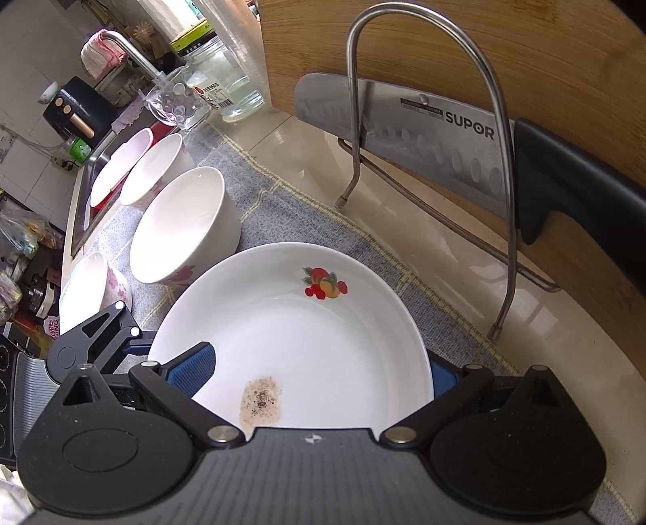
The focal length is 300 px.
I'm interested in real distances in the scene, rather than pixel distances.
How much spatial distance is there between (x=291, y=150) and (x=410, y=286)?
0.189 meters

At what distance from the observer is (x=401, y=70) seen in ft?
0.347

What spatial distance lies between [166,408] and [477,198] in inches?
5.33

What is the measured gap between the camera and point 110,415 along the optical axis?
2.07 inches

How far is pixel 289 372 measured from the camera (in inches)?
6.16

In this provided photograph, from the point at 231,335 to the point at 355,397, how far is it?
3.17 inches

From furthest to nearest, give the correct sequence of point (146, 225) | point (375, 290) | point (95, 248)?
1. point (95, 248)
2. point (146, 225)
3. point (375, 290)

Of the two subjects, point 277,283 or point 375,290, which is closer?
point 375,290

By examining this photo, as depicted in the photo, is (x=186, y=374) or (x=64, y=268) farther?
(x=64, y=268)

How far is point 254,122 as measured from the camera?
345 millimetres

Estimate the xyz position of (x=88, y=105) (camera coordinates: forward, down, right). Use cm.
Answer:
(76.7, -66.0, -87.1)

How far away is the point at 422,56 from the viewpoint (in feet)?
0.304

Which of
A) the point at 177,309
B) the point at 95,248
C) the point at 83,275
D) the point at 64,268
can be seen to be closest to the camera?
the point at 177,309

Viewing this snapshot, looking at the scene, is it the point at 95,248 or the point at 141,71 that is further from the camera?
the point at 141,71

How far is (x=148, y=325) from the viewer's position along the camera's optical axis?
260 millimetres

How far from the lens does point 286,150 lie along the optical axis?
0.288m

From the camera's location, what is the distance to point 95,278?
0.282 metres

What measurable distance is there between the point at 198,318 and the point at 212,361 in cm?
5.3

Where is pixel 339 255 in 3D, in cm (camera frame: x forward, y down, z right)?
(14.2, -1.0, 1.2)

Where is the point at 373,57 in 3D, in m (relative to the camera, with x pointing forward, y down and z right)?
(0.115, -0.106, 0.029)

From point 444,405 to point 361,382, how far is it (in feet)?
0.248

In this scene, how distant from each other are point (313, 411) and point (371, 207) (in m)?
0.145

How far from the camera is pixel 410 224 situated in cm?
19.6
